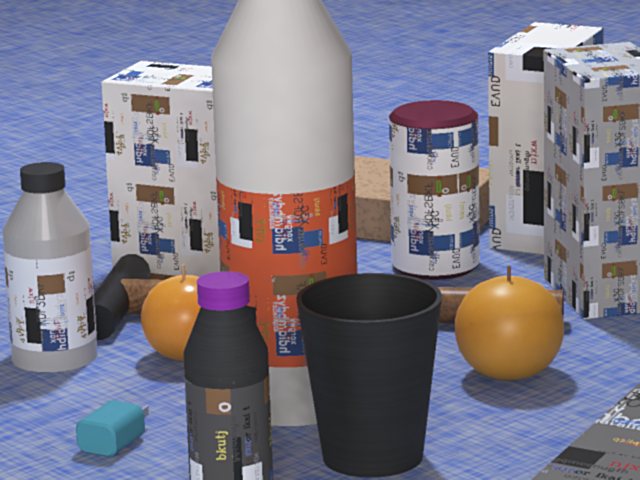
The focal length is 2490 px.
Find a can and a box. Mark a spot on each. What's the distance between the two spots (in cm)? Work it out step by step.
Can: pixel (434, 189), depth ≈ 181.9 cm
Box: pixel (593, 177), depth ≈ 172.4 cm
Gap in the image plane ≈ 10.6 cm
Depth gap = 181.9 − 172.4 = 9.5 cm
Straight-line distance = √(gap in the image plane² + depth gap²) = √(10.6² + 9.5²) = 14.2 cm
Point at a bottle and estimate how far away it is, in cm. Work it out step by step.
Position in the image: (227, 385)
Opposite edges: (185, 378), (268, 374)
Size in the image = √((268 − 185)² + (378 − 374)²) = 83 px
Actual size ≈ 4.8 cm
Depth = focal length × actual size / size in the image = 2490 × 4.8 / 83 = 144.0 cm
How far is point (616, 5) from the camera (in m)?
2.667
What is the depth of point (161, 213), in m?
1.832
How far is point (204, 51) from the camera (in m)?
2.527
